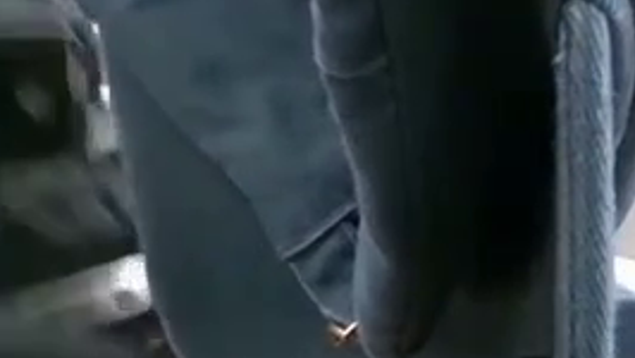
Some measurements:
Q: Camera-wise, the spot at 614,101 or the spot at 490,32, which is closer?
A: the spot at 614,101
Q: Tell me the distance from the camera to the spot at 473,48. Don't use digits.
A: four inches
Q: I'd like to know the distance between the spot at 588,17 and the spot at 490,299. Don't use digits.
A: two inches
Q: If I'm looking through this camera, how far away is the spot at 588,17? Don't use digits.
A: three inches
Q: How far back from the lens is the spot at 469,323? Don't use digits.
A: five inches
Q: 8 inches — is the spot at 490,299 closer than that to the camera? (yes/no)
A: yes
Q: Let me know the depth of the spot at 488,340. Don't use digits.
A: four inches
